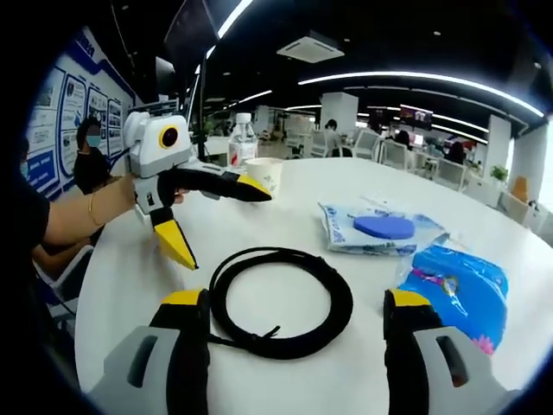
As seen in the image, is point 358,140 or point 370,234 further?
point 358,140

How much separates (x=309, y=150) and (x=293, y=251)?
3797 millimetres

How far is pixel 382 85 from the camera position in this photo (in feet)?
11.561

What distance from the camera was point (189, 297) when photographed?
82 millimetres

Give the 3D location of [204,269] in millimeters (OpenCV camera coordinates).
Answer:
(-103, 67, 186)

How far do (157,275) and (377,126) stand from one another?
3462 mm

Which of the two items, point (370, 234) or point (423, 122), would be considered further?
point (423, 122)

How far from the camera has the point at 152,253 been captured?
0.192 m

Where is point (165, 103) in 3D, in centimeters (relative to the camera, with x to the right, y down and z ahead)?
(-321.4, -270.7, 314.6)

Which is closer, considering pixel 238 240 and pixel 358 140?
pixel 238 240

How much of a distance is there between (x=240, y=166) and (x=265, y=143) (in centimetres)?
494.6

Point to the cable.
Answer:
(282,299)

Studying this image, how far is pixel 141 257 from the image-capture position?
0.593 ft

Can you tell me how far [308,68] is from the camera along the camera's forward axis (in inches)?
140.48

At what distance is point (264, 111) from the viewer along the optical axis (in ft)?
15.807

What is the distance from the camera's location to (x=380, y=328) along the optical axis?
0.414 ft

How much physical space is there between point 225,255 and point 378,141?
2.921 metres

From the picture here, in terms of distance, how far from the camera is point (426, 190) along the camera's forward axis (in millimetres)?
547
